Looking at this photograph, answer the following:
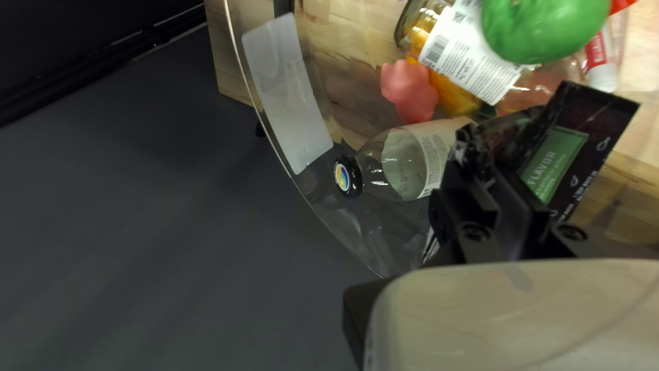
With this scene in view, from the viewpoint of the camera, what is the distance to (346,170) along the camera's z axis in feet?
1.067

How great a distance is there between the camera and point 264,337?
1.343 ft

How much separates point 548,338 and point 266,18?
279 mm

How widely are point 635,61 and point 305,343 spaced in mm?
430

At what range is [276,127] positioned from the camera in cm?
31.4

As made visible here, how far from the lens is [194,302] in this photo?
1.395ft

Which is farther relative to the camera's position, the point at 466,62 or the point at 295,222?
the point at 295,222

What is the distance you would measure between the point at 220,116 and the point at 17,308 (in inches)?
14.65

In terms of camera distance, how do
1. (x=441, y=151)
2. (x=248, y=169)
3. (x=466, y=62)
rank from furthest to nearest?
(x=248, y=169) → (x=441, y=151) → (x=466, y=62)

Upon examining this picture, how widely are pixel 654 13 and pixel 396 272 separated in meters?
0.315

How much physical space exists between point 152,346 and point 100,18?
54.1cm

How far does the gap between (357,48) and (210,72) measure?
335mm

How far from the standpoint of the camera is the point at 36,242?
44.4 cm

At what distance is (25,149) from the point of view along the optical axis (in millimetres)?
516

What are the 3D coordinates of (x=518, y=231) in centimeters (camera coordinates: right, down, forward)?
(6.4, 1.4, 12.3)

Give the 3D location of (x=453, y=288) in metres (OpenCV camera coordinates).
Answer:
(0.025, 0.020, 0.073)

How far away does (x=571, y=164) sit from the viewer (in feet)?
0.499

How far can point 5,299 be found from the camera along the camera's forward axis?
0.403m

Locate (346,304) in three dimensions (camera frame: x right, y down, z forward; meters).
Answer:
(0.005, 0.030, 0.097)

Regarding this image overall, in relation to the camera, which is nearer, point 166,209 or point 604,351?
point 604,351

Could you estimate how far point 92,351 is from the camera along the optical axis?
38.3cm

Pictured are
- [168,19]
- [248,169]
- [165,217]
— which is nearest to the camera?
[165,217]
